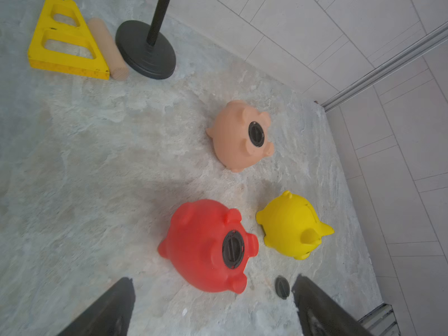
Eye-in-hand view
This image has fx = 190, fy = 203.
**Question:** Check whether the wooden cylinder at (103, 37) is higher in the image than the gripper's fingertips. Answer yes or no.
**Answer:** Yes

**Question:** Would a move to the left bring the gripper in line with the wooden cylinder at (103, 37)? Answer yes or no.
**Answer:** Yes

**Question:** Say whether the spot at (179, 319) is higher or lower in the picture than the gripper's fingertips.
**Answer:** Lower

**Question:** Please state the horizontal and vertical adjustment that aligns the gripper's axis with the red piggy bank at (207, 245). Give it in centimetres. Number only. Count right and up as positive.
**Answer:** -0.8, -7.5

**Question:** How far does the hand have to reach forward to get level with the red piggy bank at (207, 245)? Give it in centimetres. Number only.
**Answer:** 9.6

